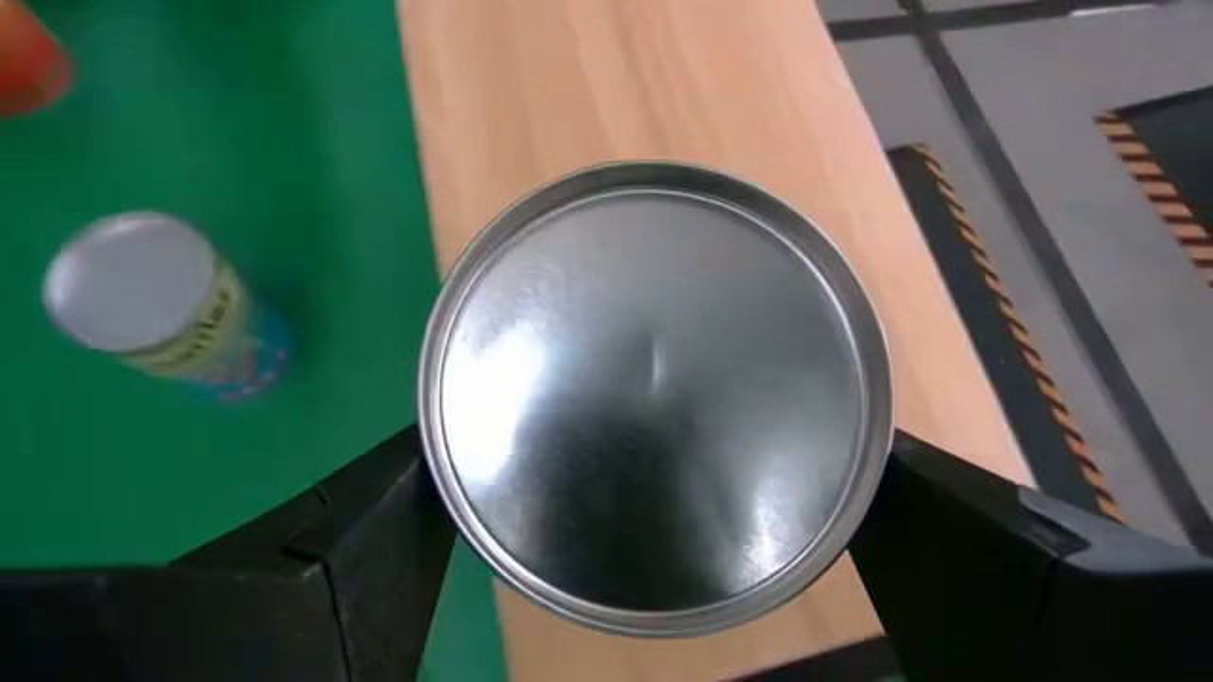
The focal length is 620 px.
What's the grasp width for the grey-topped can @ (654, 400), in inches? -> 2.4
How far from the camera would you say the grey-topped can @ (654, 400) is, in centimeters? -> 7.8
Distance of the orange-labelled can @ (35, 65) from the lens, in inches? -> 15.6
